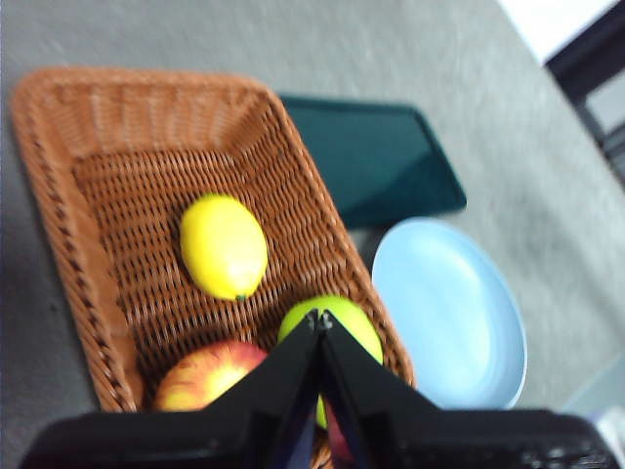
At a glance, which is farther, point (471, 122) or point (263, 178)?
point (471, 122)

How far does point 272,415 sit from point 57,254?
0.214m

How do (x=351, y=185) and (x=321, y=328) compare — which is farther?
(x=351, y=185)

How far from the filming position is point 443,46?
73.3 cm

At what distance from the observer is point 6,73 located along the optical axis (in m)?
0.330

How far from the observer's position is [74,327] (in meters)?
0.279

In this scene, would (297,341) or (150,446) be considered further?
(297,341)

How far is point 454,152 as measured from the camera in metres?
0.604

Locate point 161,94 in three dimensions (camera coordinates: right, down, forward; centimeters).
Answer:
(-11.8, -10.5, 33.2)

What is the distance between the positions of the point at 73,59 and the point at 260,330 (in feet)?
0.884

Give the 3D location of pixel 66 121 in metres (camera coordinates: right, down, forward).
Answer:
(-0.169, -0.076, 0.298)

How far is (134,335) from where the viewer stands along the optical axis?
28.3cm

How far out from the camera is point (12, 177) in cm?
29.9

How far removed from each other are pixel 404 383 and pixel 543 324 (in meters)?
0.524

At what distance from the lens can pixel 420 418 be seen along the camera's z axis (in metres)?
0.056

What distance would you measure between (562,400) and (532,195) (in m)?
0.301

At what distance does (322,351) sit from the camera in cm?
11.1

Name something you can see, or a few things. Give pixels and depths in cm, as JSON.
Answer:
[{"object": "lemon", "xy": [223, 245], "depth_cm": 28.9}, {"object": "basket", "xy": [59, 209], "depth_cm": 24.5}]
